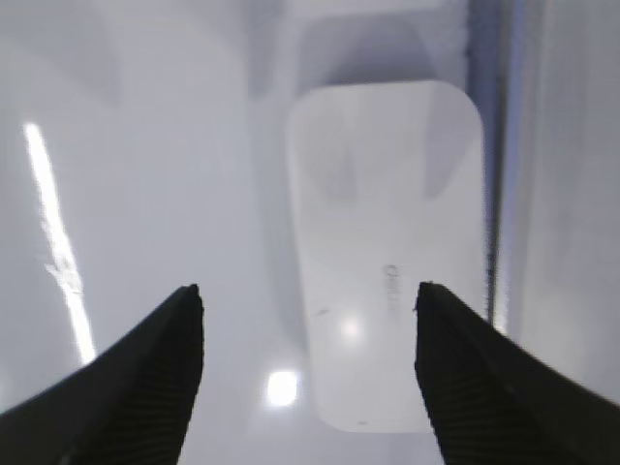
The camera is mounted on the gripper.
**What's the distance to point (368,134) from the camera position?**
15.2 cm

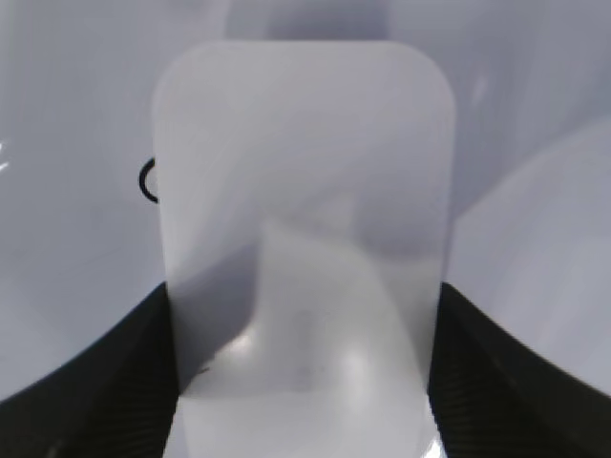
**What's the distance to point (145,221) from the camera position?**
15.8 cm

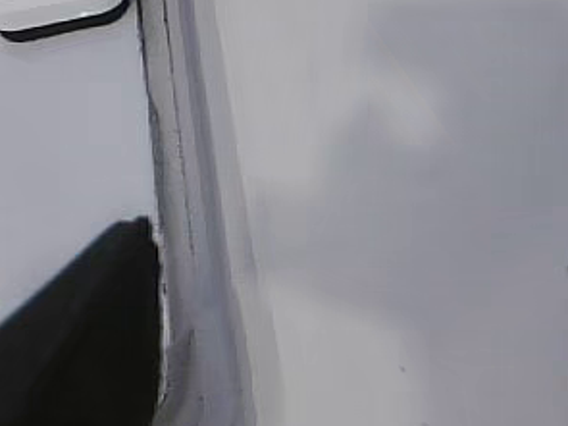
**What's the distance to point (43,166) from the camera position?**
36.6 cm

